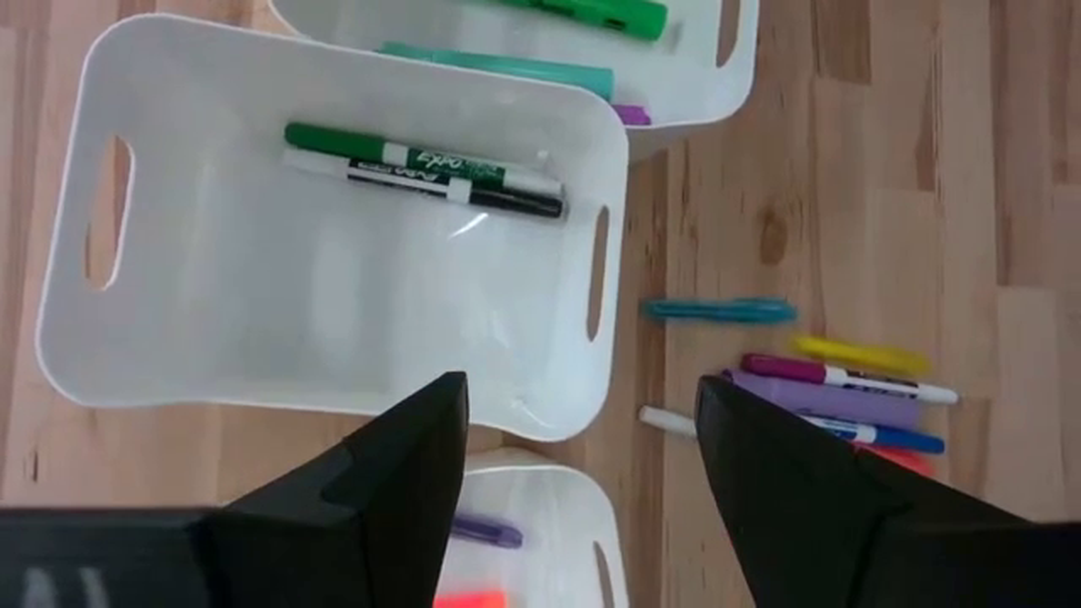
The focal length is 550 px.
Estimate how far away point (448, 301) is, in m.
0.275
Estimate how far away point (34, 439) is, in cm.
24.2
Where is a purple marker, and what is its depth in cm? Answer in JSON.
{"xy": [808, 399], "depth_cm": 30.0}
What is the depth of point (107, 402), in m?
0.182
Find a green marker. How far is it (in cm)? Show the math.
Pixel: (313, 137)
Edges: (285, 131), (561, 188)
Apparent size = sqrt((561 - 285)**2 + (188 - 131)**2) = 282 px
True size ~ 13.7 cm
Depth = focal length * true size / apparent size = 550 * 13.7 / 282 = 26.7 cm
